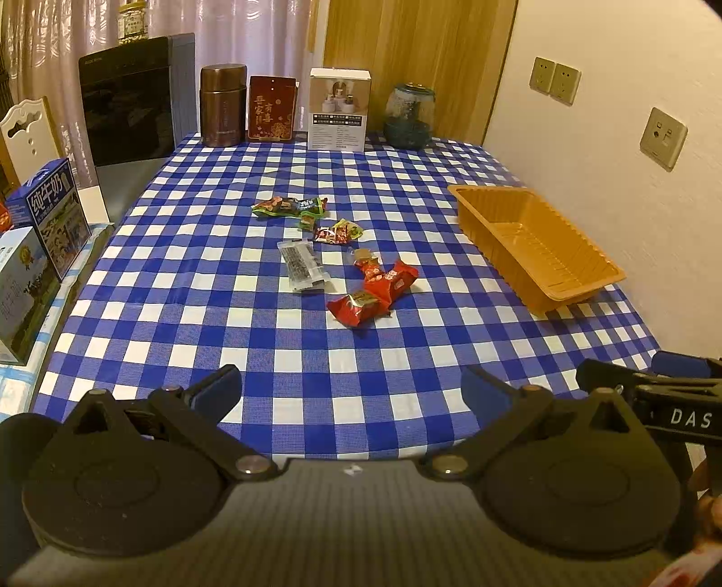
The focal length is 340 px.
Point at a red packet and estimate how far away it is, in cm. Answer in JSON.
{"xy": [357, 306], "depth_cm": 34.3}
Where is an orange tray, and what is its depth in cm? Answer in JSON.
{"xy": [547, 262], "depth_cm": 50.1}
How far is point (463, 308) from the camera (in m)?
0.400
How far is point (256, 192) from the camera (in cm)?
55.2
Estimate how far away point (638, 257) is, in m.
0.430
